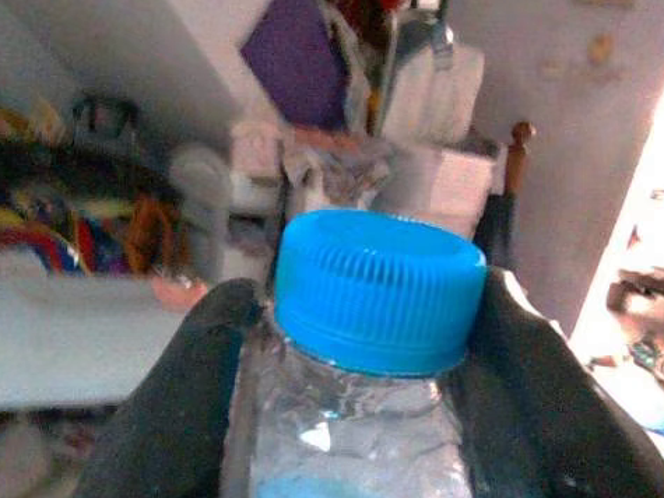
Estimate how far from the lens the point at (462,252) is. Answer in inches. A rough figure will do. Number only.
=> 3
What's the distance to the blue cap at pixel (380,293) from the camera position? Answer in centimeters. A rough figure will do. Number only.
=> 7
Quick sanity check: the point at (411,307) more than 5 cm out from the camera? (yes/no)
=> Yes
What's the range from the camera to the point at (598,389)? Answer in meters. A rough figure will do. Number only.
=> 0.07
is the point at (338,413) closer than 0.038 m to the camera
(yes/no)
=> No
